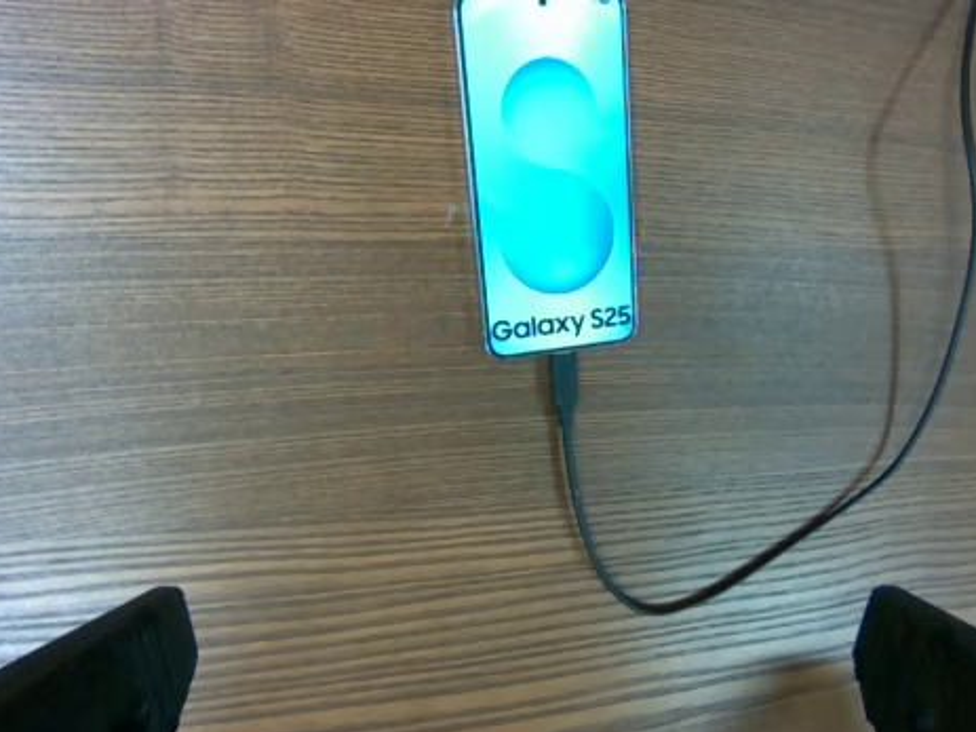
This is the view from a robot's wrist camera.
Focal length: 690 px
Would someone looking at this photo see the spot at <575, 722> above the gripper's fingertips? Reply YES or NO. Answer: NO
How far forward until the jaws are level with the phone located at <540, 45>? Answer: 9.1 in
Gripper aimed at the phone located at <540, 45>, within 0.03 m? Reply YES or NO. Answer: NO
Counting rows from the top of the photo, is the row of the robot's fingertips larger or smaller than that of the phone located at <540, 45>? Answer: larger
